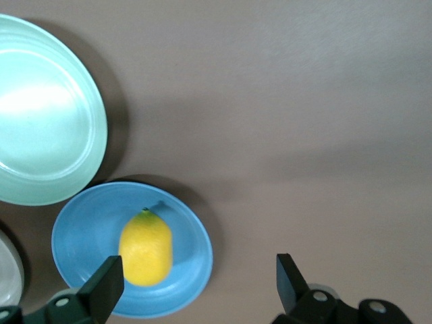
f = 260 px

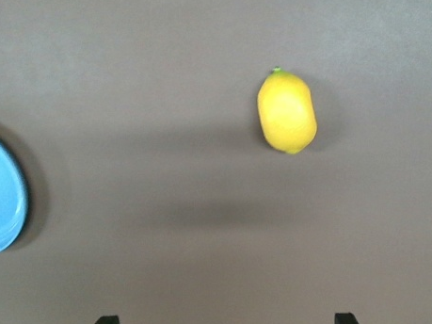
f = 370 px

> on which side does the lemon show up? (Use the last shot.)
right
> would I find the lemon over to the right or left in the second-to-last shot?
left
